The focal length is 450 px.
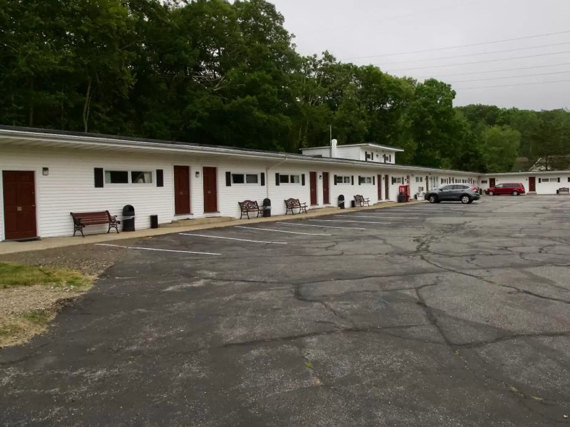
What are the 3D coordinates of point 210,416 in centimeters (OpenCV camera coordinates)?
(-54, 148, 333)

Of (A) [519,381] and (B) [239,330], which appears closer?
(A) [519,381]

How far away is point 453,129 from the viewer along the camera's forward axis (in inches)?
2334

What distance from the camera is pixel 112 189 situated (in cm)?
1648

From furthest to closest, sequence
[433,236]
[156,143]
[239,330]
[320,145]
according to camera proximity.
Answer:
[320,145] > [156,143] > [433,236] > [239,330]

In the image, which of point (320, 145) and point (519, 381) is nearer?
point (519, 381)

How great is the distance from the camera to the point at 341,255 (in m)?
10.8

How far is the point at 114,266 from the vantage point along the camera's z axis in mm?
9644

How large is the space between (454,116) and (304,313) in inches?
2390

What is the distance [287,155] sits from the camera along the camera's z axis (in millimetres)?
24265

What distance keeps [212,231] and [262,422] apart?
13536 mm

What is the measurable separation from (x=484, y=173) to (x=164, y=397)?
6824 centimetres

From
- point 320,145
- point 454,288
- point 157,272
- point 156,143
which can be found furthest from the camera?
point 320,145

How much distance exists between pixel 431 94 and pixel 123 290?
5756cm

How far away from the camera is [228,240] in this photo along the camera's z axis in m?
14.1

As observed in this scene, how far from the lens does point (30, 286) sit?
758cm

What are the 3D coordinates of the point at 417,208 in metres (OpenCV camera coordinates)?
(9.12, -0.36, 30.77)

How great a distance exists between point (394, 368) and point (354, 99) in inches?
2102

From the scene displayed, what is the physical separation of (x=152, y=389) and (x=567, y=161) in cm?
8173

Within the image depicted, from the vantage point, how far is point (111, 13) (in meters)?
26.5

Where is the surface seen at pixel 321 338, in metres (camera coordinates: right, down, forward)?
(0.40, 1.36, 4.91)

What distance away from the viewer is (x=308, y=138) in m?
51.7

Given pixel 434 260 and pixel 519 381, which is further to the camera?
pixel 434 260
